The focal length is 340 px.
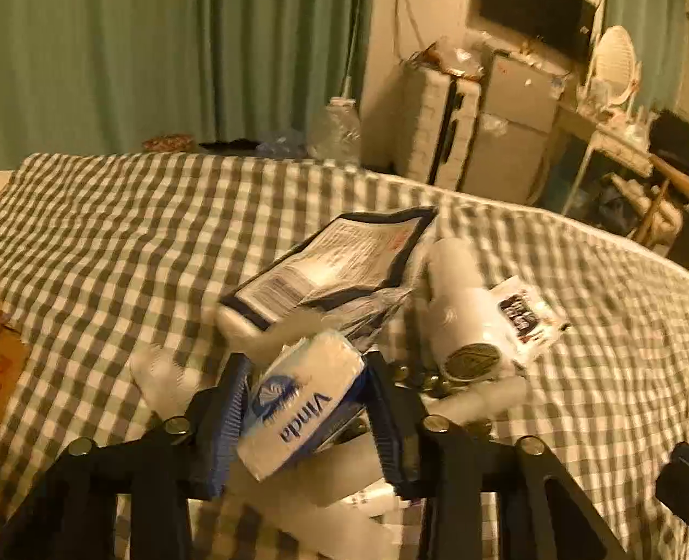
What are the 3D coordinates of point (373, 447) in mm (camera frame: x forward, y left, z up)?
(119, -13, -65)

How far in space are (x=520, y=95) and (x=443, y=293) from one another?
1.529 m

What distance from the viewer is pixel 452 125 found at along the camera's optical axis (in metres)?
1.315

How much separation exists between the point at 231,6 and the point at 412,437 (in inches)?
79.27

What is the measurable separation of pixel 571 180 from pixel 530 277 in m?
1.700

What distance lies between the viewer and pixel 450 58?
3.922ft

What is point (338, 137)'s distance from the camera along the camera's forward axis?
1255 mm

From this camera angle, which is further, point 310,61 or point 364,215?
point 310,61

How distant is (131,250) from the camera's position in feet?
0.662

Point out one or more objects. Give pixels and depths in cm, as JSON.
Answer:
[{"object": "dark-edged foil pouch", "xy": [332, 262], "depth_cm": 18.9}, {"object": "plastic bottle", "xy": [336, 127], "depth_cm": 124.8}, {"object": "white hair dryer", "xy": [464, 315], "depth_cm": 16.6}, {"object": "suitcase", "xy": [442, 121], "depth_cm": 131.6}, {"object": "small white sachet", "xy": [529, 315], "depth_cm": 21.7}]

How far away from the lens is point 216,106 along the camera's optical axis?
165.0cm

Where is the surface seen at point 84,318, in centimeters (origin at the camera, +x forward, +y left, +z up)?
(16.4, 16.3, -2.5)

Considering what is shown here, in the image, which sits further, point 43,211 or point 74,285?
point 43,211

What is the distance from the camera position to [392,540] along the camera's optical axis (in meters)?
0.117

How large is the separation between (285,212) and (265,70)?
175.2 centimetres

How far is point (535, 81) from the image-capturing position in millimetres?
1158

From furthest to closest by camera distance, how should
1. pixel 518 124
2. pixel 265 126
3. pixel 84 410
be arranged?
pixel 265 126
pixel 518 124
pixel 84 410

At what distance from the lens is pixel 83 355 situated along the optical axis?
149mm
